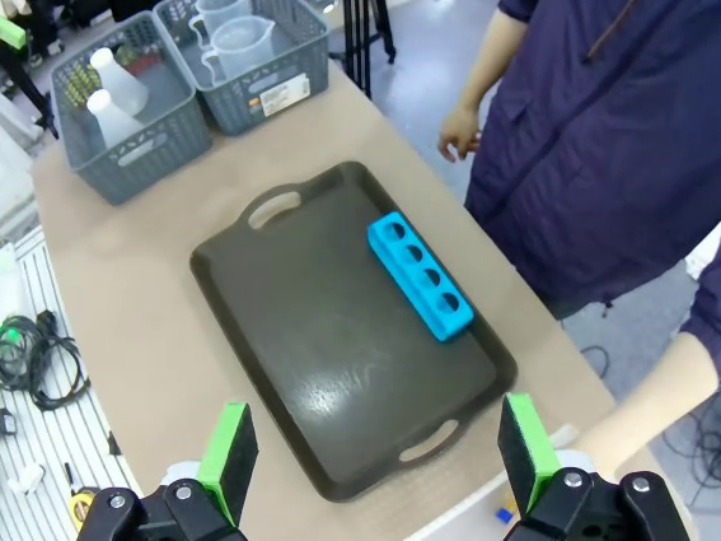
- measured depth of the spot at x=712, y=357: 14.7 in
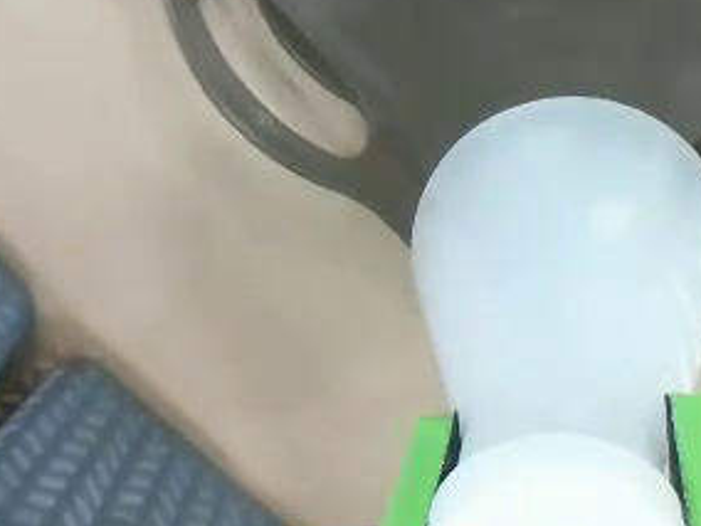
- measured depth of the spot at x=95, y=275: 16.0 in
